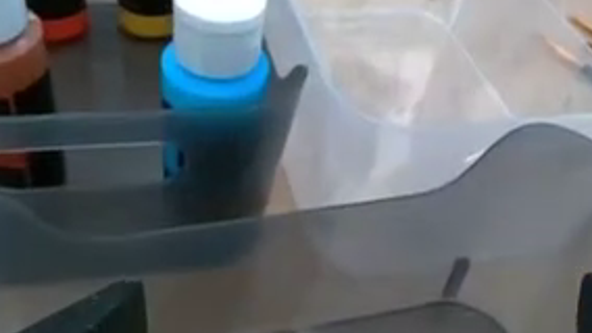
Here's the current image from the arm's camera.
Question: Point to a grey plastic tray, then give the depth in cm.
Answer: (253, 246), 21.5 cm

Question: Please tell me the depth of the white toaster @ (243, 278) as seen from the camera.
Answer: There isn't a white toaster in this view.

